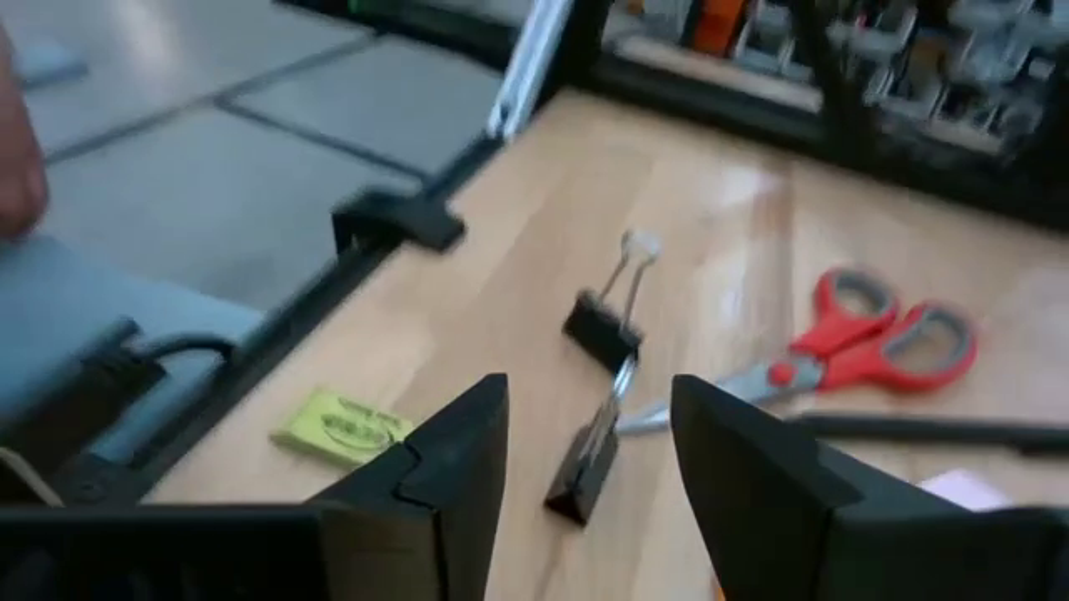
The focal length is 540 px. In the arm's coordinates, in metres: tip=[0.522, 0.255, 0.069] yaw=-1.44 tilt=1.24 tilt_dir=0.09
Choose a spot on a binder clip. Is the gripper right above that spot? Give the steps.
Binder clip: at (587, 468)
Spot straight below the gripper: (540, 561)
Error right in the picture: about 0.012 m
Error up in the picture: about 0.022 m
Picture right, in the arm's axes = (cos(yaw), sin(yaw)) = (cos(-1.44), sin(-1.44)) = (0.130, -0.991)
Picture up, in the arm's axes = (-sin(yaw), cos(yaw)) = (0.991, 0.130)
Move = error right * picture right + error up * picture up = 0.012 * (0.130, -0.991) + 0.022 * (0.991, 0.130) = (0.023, -0.009) m
New position = tip + move = (0.522, 0.255) + (0.023, -0.009) = (0.545, 0.246) m
Length of the move = sqrt(0.023^2 + (-0.009)^2) = 0.025 m
Lined up (within 0.02 m)? 0.025 >= 0.02, so no
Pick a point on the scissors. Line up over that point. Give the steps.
Scissors: at (869, 341)
Spot straight below the gripper: (540, 561)
Error right in the picture: about 0.146 m
Error up in the picture: about 0.100 m
Picture right, in the arm's axes = (cos(yaw), sin(yaw)) = (cos(-1.44), sin(-1.44)) = (0.130, -0.991)
Picture up, in the arm's axes = (-sin(yaw), cos(yaw)) = (0.991, 0.130)
Move = error right * picture right + error up * picture up = 0.146 * (0.130, -0.991) + 0.100 * (0.991, 0.130) = (0.118, -0.132) m
New position = tip + move = (0.522, 0.255) + (0.118, -0.132) = (0.640, 0.123) m
Length of the move = sqrt(0.118^2 + (-0.132)^2) = 0.177 m
Lined up already (within 0.02 m)? 0.177 >= 0.02, so no
